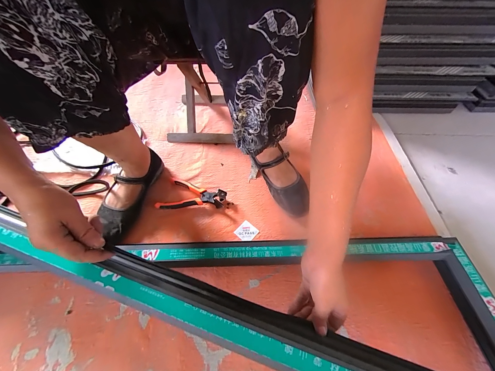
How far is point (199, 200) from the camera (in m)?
0.513
